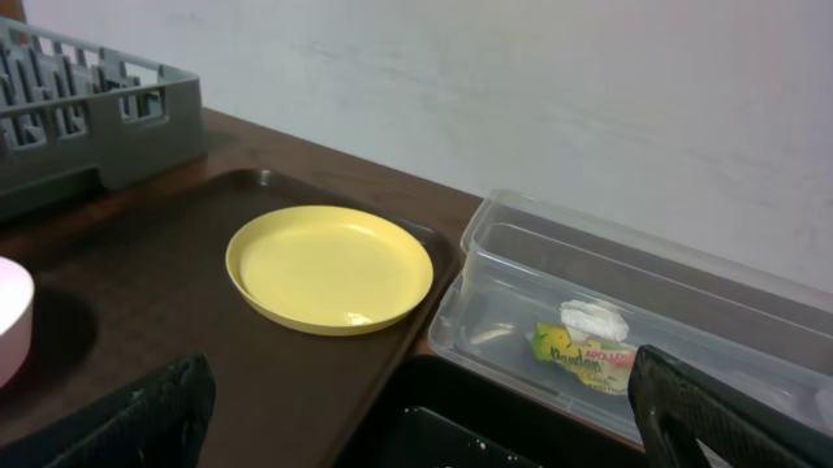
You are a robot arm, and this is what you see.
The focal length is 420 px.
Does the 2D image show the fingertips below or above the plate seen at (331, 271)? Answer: Below.
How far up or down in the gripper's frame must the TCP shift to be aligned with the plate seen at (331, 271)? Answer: 12.7 centimeters down.
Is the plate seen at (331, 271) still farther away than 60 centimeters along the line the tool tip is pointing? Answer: Nope.
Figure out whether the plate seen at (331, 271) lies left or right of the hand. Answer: Left.
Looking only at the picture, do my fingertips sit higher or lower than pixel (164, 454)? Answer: Higher.
